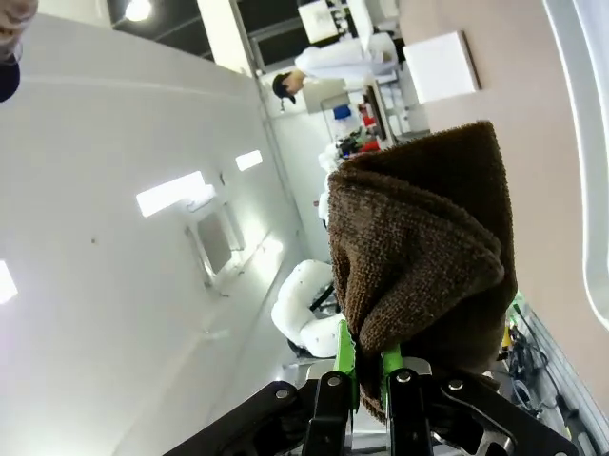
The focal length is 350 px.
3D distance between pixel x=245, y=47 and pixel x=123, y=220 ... 4.1m.
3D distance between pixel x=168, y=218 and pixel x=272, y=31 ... 4.2m.
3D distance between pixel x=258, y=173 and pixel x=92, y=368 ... 3.6m.
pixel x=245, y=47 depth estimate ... 4.9m.
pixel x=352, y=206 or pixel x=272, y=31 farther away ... Pixel x=272, y=31.
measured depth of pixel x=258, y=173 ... 4.7m.
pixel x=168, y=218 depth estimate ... 2.5m.
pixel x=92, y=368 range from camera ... 1.5m.
